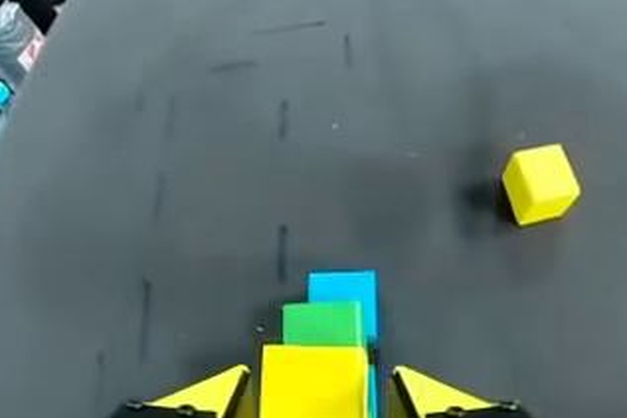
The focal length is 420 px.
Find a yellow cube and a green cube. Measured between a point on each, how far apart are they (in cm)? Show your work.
Yellow cube: pixel (311, 385), depth ≈ 11.5 cm
Green cube: pixel (311, 323), depth ≈ 15.1 cm
Gap across the image ≈ 0.9 cm
Depth gap = 15.1 - 11.5 = 3.6 cm
Distance = √(gap across the image² + depth gap²) = √(0.9² + 3.6²) = 3.7 cm
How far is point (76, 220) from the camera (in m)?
0.262
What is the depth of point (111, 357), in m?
0.218
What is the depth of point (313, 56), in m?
0.285
